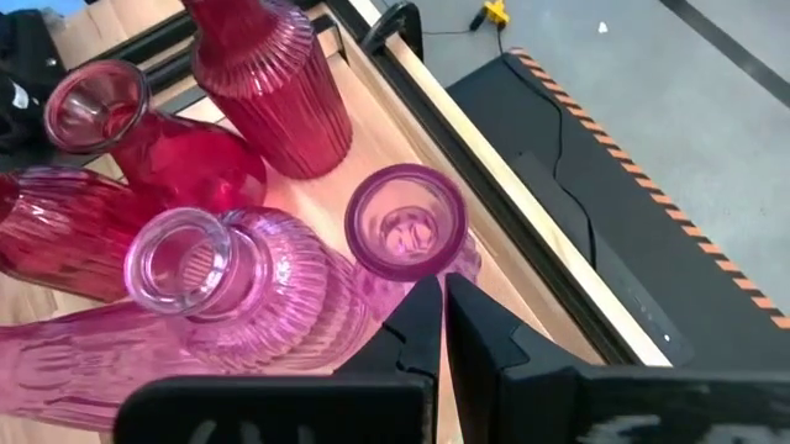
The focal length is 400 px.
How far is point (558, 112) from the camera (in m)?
1.353
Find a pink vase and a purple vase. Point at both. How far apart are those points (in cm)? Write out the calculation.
Pink vase: at (259, 62), depth ≈ 16.9 cm
Purple vase: at (410, 239), depth ≈ 12.6 cm
Offset in the image plane ≈ 9.7 cm
Depth offset = 16.9 - 12.6 = 4.3 cm
Straight-line distance = √(offset in the image plane² + depth offset²) = √(9.7² + 4.3²) = 10.6 cm
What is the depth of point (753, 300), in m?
1.124
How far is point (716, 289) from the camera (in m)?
1.141
